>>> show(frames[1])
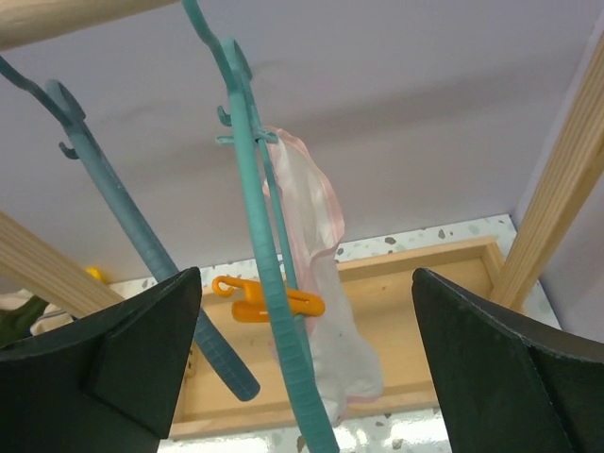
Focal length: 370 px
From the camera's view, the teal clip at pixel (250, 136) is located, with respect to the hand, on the left.
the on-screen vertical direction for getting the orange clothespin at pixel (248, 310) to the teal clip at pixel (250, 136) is up
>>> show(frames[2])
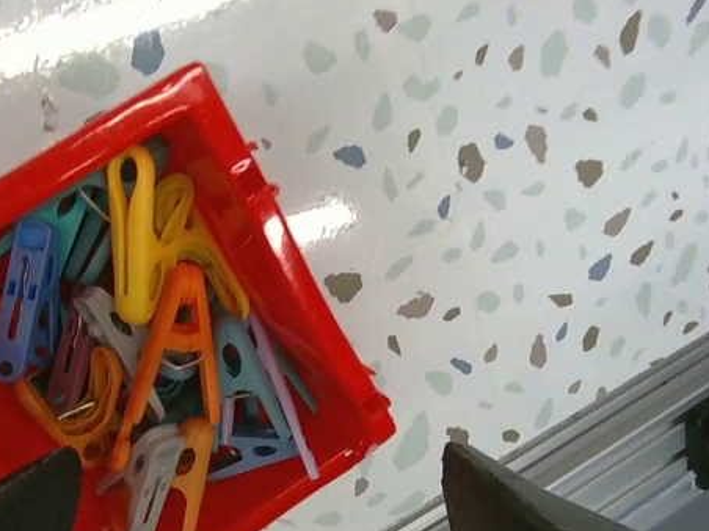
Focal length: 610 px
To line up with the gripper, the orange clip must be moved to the right in this image.
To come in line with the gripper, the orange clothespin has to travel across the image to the right.
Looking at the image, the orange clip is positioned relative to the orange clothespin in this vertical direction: down.
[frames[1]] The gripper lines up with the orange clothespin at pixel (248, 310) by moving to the left.
